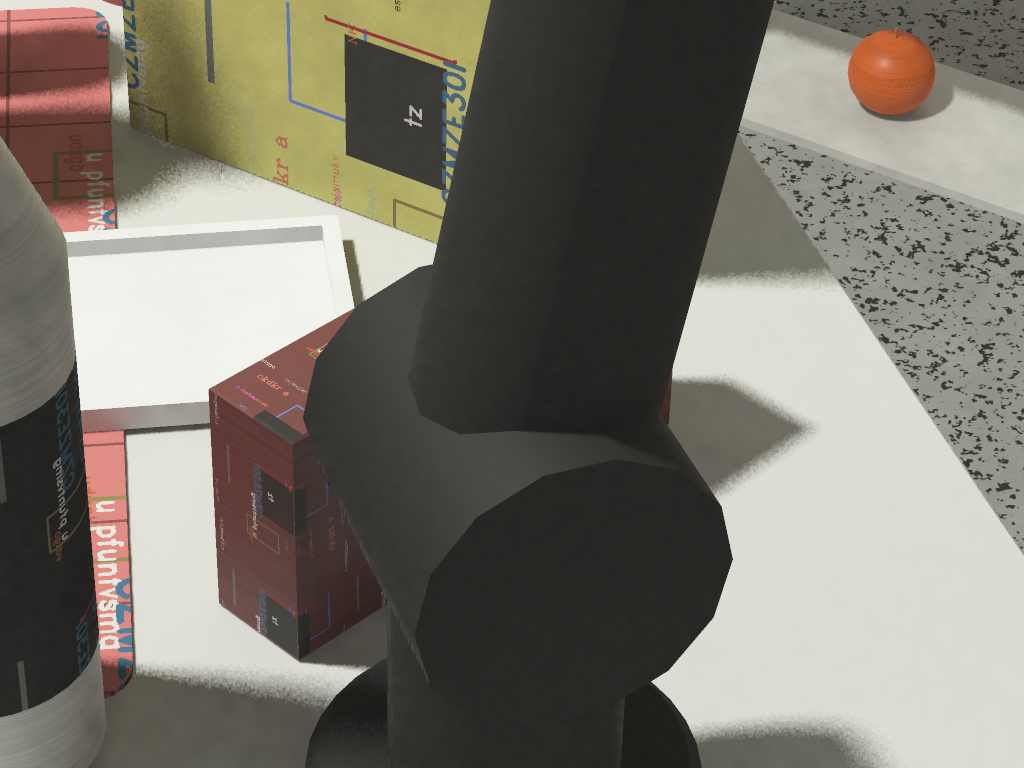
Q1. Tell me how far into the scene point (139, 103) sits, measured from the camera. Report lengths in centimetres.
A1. 124

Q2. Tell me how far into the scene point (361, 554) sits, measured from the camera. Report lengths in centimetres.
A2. 99

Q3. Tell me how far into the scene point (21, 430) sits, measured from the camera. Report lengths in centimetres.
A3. 85

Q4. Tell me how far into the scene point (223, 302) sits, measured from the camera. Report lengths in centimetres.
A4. 115

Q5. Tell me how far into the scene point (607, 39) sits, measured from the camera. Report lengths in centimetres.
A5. 73

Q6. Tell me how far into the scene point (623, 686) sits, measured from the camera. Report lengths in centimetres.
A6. 84

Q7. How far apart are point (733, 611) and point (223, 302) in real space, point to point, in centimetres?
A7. 25

